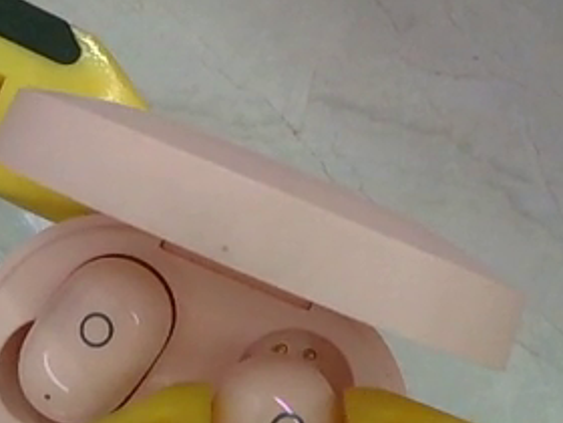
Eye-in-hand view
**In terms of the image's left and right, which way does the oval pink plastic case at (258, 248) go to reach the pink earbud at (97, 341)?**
left

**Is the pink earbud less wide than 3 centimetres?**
Yes.

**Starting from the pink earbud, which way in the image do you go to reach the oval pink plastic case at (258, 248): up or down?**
up

